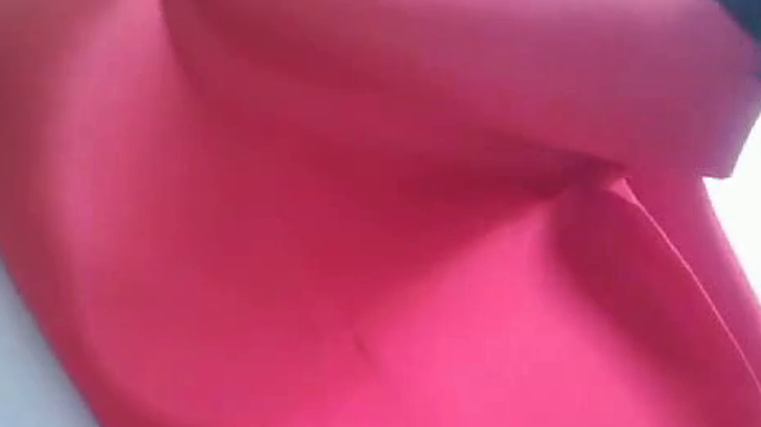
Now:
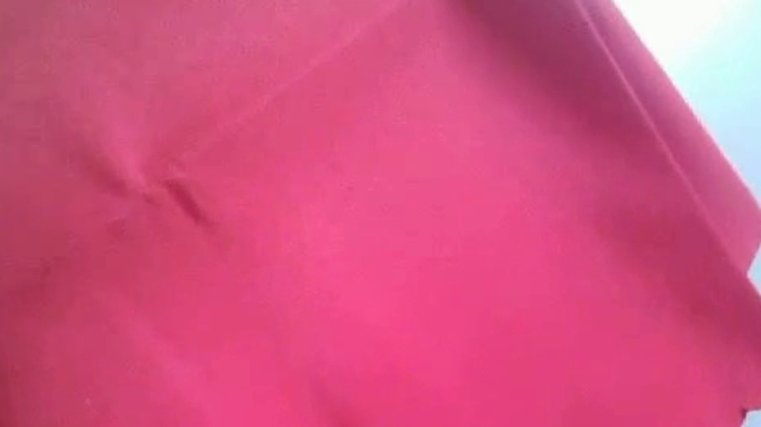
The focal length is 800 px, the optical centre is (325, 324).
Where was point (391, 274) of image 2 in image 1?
[510, 423]
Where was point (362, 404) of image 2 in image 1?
out of view
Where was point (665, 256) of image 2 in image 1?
out of view
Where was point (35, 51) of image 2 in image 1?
[274, 214]
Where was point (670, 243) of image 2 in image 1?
out of view
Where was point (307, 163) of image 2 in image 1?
[454, 323]
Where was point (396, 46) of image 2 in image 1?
[530, 237]
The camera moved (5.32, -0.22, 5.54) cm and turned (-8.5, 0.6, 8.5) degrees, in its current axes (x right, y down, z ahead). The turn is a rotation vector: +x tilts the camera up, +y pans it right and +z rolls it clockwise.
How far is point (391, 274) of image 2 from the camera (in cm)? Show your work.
In image 1: (510, 423)
Lens distortion: small
Without the rotation = (510, 423) rotated by (8.5, -0.6, -8.5) degrees = (504, 277)
Disparity in x = 504 − 391 = 113 px
Pixels from centre = 504 − 325 = 179 px
Depth = (focal length × move right − pixels from centre × move ahead) / disparity = (800 × 5.32 − 179 × 5.54) / 113 = (4256 − 991.66) / 113 = 3264.34 / 113 = 28.9 cm
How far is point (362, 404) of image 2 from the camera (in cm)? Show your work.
In image 1: out of view, so can't triangulate
Depth ≈ 27.7 cm
